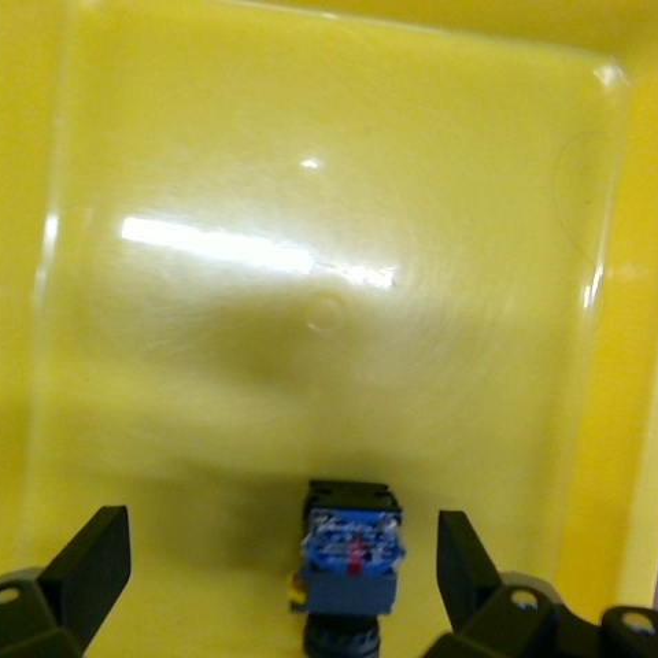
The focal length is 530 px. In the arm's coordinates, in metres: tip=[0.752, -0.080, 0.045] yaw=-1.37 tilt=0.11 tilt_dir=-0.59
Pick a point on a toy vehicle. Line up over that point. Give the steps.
Toy vehicle: at (348, 554)
Where the gripper would land: (285, 479)
Offset right in the image ≈ 0.021 m
Offset up in the image ≈ -0.019 m
Image right, in the arm's axes = (cos(yaw), sin(yaw)) = (cos(-1.37), sin(-1.37)) = (0.199, -0.980)
Image up, in the arm's axes = (-sin(yaw), cos(yaw)) = (0.980, 0.199)
Move = offset right × image right + offset up × image up = 0.021 × (0.199, -0.980) + (-0.019) × (0.980, 0.199) = (-0.014, -0.024) m
Goal = tip + move = (0.752, -0.080) + (-0.014, -0.024) = (0.738, -0.104) m
Length of the move = √((-0.014)² + (-0.024)²) = 0.028 m
Lined up to begin with (within 0.02 m)? 0.028 ≥ 0.02, so no
